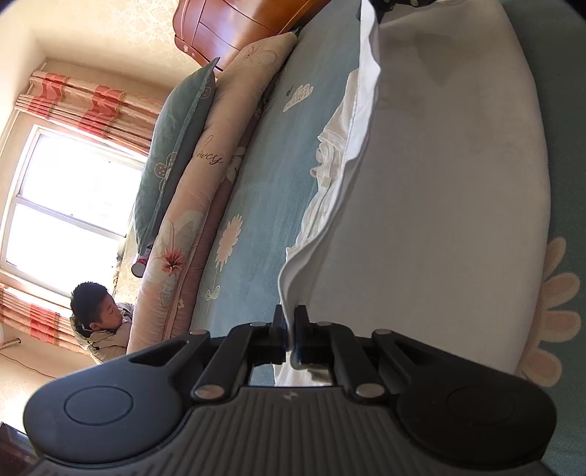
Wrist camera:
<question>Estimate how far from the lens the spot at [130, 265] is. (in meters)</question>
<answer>Close to 2.118 meters.</answer>
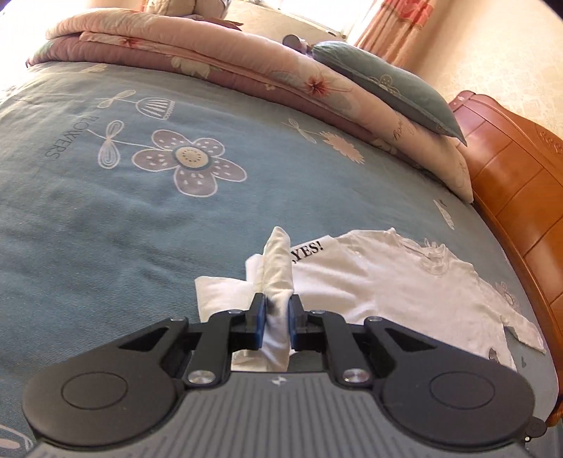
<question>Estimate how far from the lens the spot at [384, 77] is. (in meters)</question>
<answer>Close to 0.791 meters.</answer>
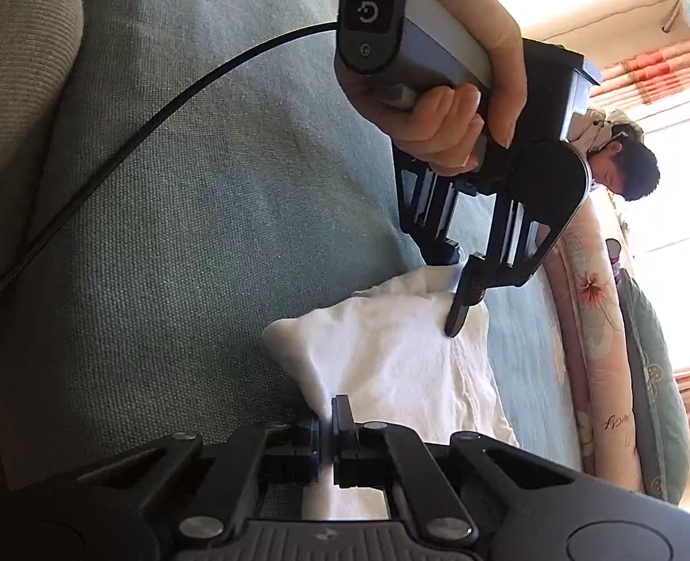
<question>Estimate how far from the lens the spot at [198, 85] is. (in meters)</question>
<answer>Close to 0.176 meters.</answer>
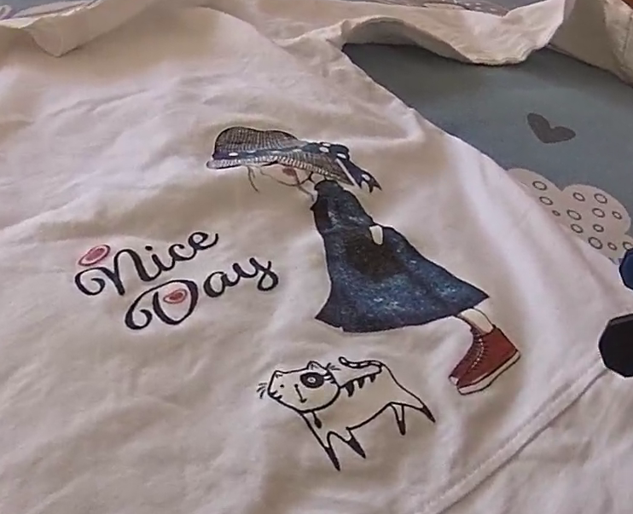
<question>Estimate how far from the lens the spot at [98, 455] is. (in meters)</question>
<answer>Close to 0.175 meters.</answer>
